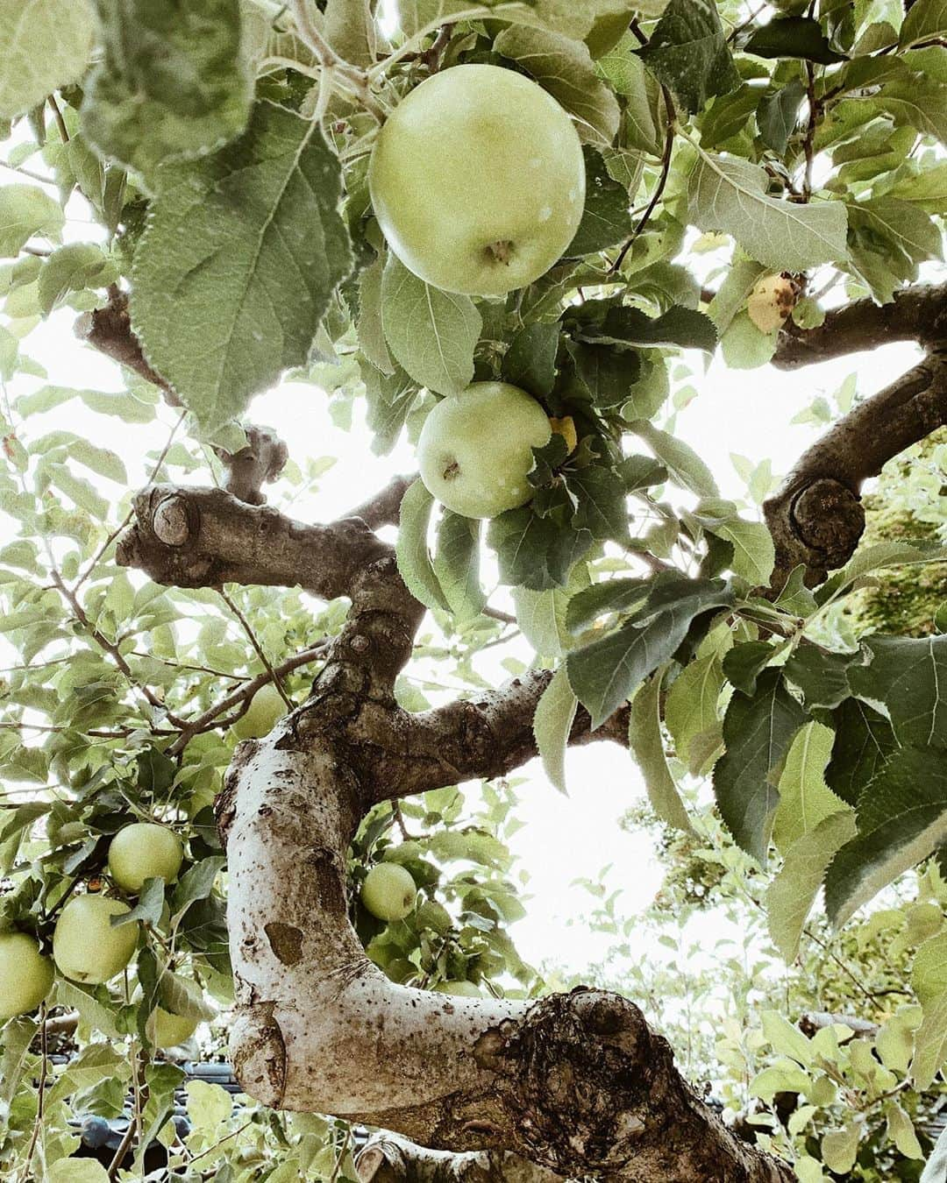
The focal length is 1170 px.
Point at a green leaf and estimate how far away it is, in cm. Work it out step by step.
Position in the image: (240, 264)
Edges: (188, 408), (293, 115)
Size in the image = √((293 − 188)² + (408 − 115)²) = 311 px
Physical size ≈ 8.9 cm
Depth = focal length × physical size ÷ size in the image = 1170 × 8.9 ÷ 311 = 33.5 cm
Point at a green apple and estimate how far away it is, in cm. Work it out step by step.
Position in the image: (477, 181)
Edges: (473, 65), (484, 294)
Size in the image = √((484 − 473)² + (294 − 65)²) = 229 px
Physical size ≈ 7.1 cm
Depth = focal length × physical size ÷ size in the image = 1170 × 7.1 ÷ 229 = 36.3 cm
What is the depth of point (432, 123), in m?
0.35
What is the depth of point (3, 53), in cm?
28.2
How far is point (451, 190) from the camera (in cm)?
35.6
